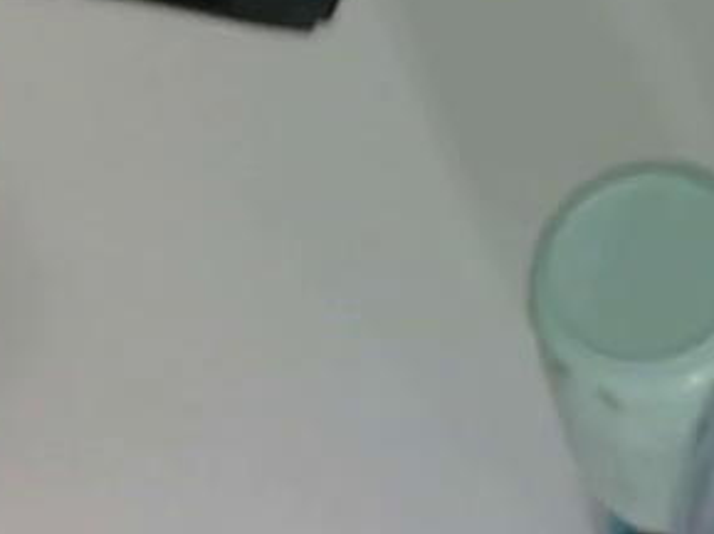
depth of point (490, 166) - 518 mm
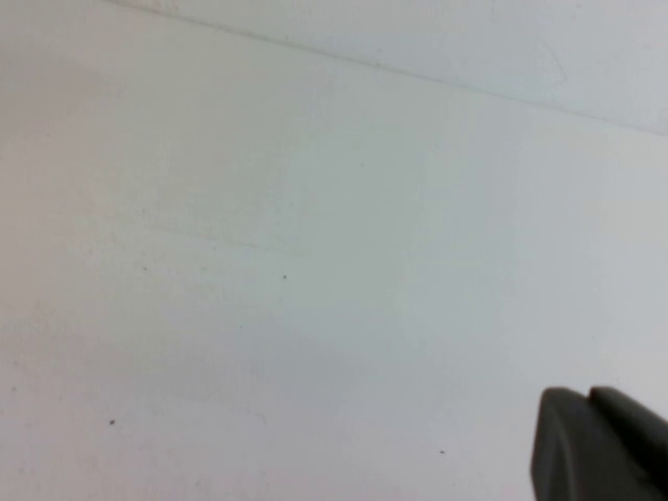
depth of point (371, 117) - 497 mm
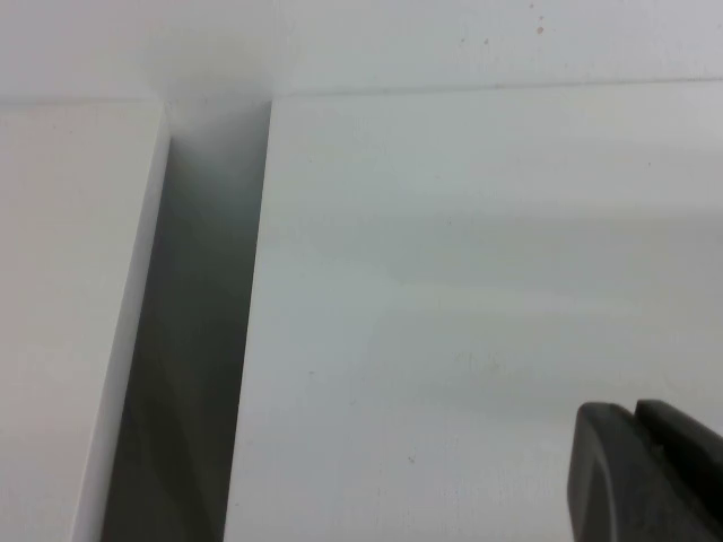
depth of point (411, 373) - 337 mm
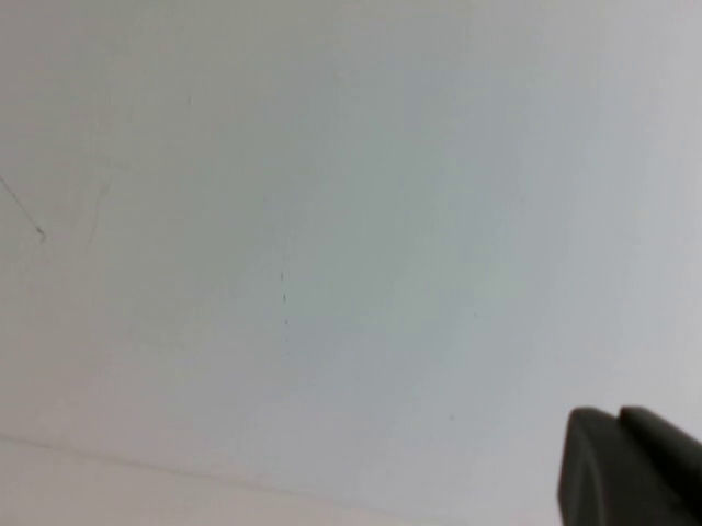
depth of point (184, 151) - 530 mm
